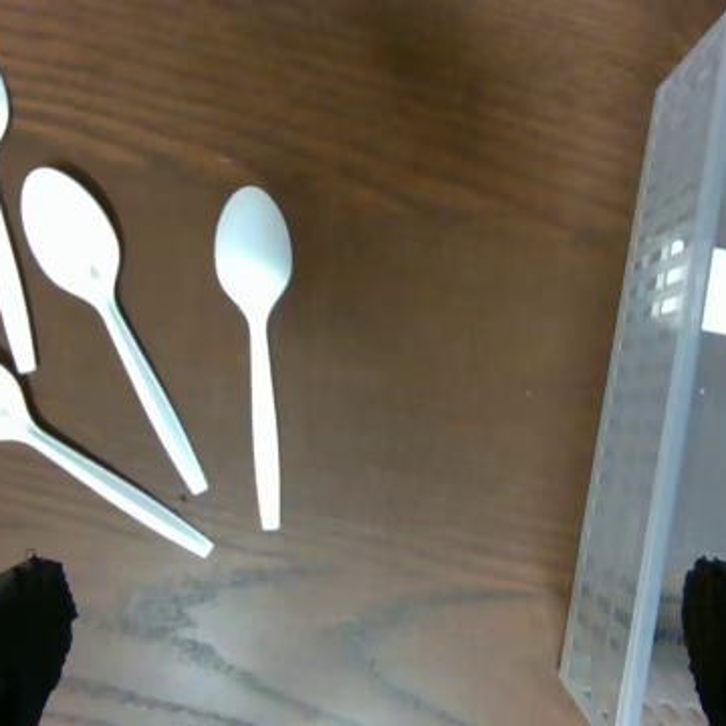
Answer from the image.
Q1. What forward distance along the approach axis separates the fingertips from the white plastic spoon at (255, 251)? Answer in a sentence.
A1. The white plastic spoon at (255, 251) lies ahead of the gripper tips, along the gripper axis, by 24.2 centimeters.

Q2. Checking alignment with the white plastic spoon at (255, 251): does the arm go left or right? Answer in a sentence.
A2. From the hand's current position, the white plastic spoon at (255, 251) is to the left.

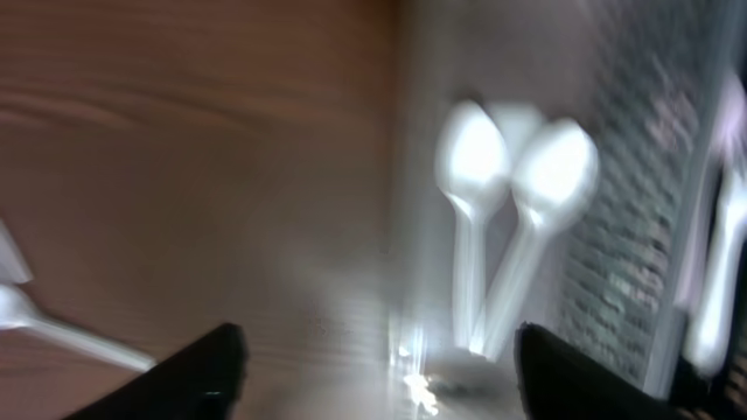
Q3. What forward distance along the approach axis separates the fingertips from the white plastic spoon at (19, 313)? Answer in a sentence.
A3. The white plastic spoon at (19, 313) lies ahead of the gripper tips, along the gripper axis, by 14.2 centimeters.

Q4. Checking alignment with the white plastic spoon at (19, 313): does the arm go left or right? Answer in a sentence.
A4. From the hand's current position, the white plastic spoon at (19, 313) is to the left.

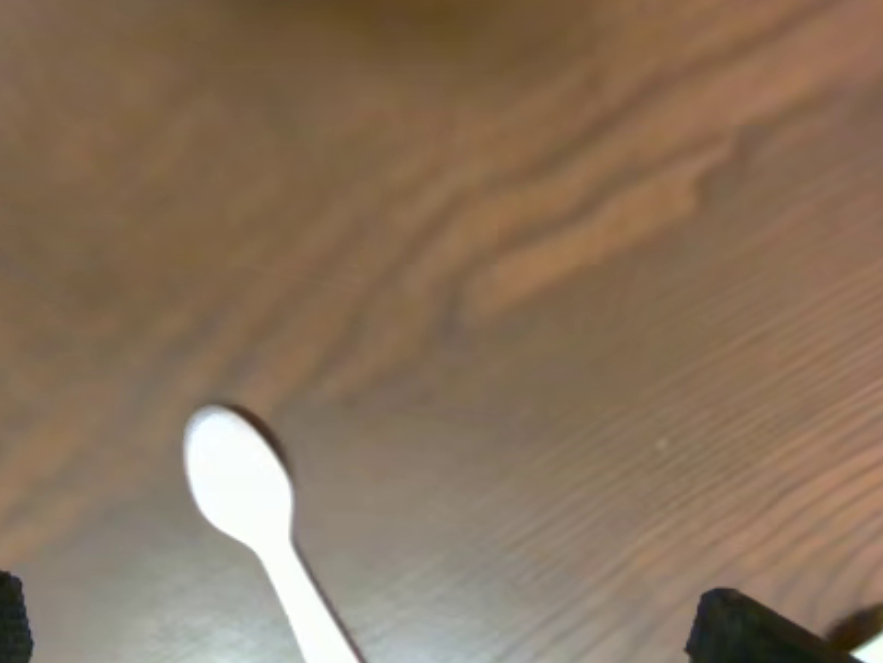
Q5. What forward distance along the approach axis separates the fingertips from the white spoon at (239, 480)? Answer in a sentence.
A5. The white spoon at (239, 480) lies ahead of the gripper tips, along the gripper axis, by 15.4 centimeters.

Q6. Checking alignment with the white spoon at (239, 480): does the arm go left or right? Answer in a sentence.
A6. From the hand's current position, the white spoon at (239, 480) is to the left.

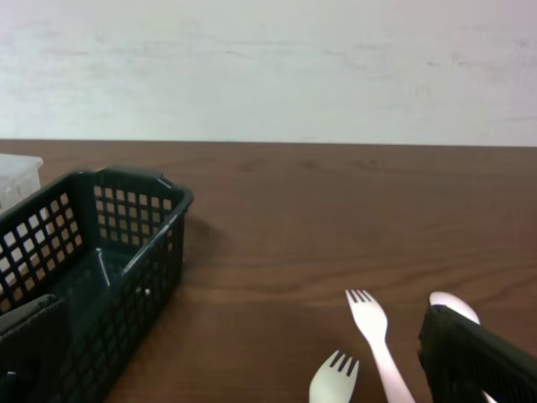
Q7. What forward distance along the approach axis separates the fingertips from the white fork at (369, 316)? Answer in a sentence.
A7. The white fork at (369, 316) lies ahead of the gripper tips, along the gripper axis, by 16.6 centimeters.

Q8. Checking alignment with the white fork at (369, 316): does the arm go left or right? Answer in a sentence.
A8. From the hand's current position, the white fork at (369, 316) is to the right.

